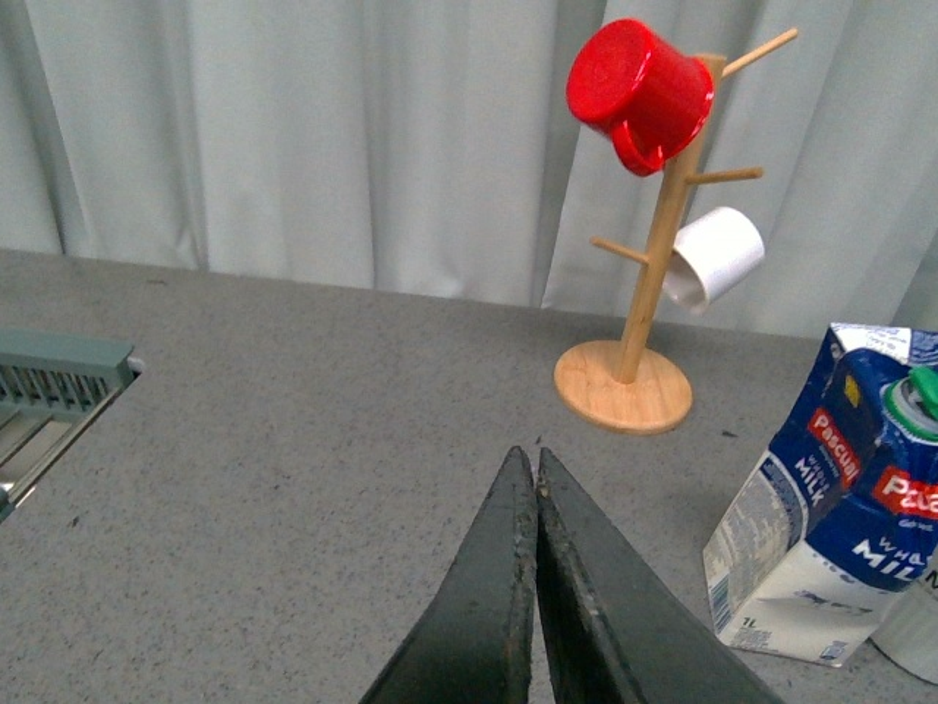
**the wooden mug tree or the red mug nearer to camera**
red mug

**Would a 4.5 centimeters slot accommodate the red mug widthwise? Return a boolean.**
False

